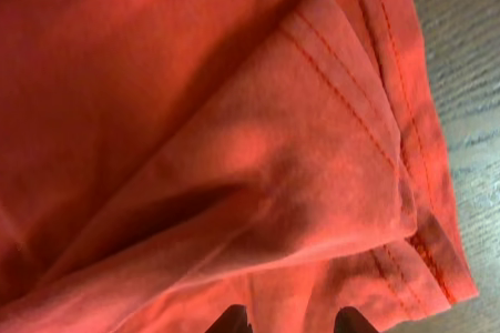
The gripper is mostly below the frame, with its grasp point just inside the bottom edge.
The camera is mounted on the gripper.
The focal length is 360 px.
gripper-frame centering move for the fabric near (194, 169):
left: 1.3 inches, up: 1.1 inches
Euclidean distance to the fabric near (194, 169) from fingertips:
2.4 inches
